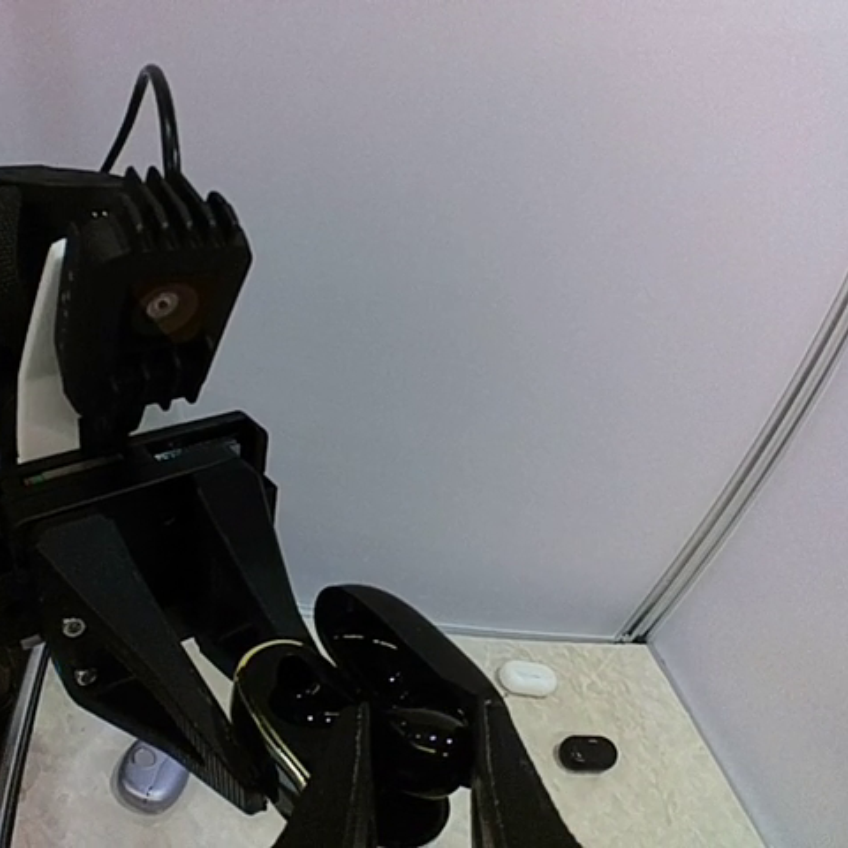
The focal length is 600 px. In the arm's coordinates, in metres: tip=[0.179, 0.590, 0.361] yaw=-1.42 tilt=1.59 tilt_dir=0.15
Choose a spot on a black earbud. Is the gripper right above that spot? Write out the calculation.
Black earbud: at (430, 749)
Where the gripper would land: (421, 732)
Offset right in the picture: about 0.001 m
Offset up in the picture: about -0.004 m
Picture right, in the arm's axes = (cos(yaw), sin(yaw)) = (cos(-1.42), sin(-1.42)) = (0.150, -0.989)
Picture up, in the arm's axes = (-sin(yaw), cos(yaw)) = (0.989, 0.150)
Move = offset right * picture right + offset up * picture up = 0.001 * (0.150, -0.989) + (-0.004) * (0.989, 0.150) = (-0.004, -0.002) m
New position = tip + move = (0.179, 0.590) + (-0.004, -0.002) = (0.175, 0.588) m
Distance to move = sqrt((-0.004)^2 + (-0.002)^2) = 0.004 m
Lined up (within 0.02 m)? 0.004 < 0.02, so yes
